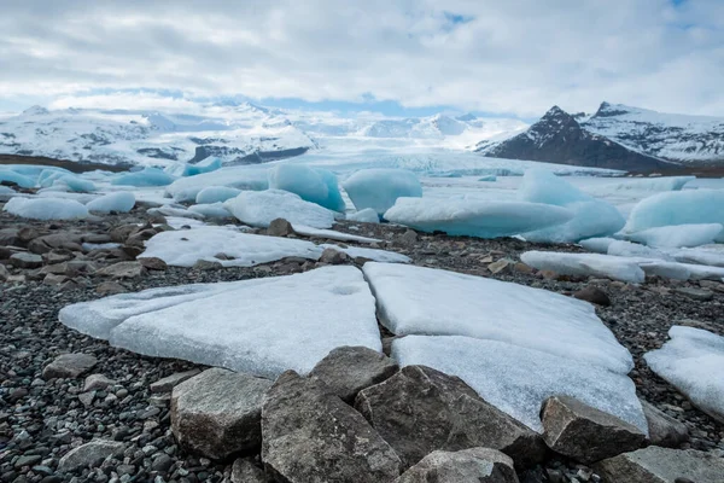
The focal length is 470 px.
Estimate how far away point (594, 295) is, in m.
3.797
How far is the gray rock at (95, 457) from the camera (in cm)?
150.2
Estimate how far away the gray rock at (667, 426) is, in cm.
179.2
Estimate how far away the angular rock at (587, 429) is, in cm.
155.1
